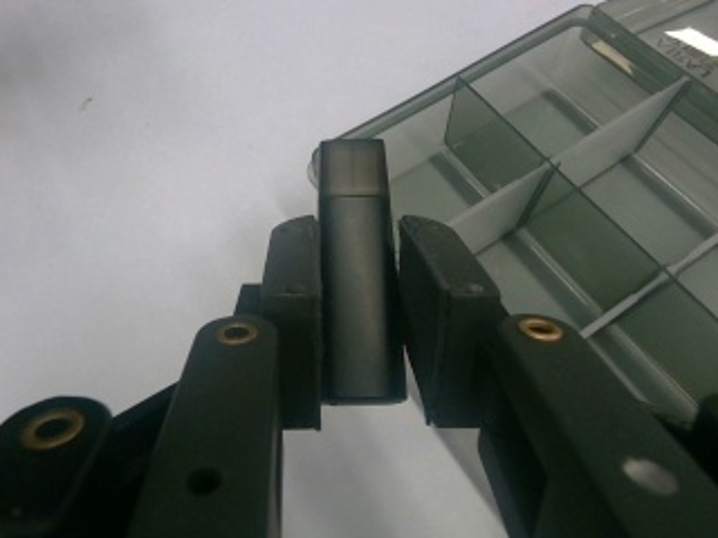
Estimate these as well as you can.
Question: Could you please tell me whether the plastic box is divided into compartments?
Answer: Yes, the plastic box is divided into several compartments.

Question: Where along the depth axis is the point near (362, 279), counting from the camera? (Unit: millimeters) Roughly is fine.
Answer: 103 mm

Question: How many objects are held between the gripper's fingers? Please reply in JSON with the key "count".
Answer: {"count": 1}

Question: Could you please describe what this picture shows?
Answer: A black two-fingered gripper holds a smooth dark rectangular object above a white surface, with a clear compartmented plastic box to the right.

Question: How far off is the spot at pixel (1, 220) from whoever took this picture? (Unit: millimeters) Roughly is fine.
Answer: 205 mm

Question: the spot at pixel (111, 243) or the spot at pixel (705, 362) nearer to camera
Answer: the spot at pixel (705, 362)

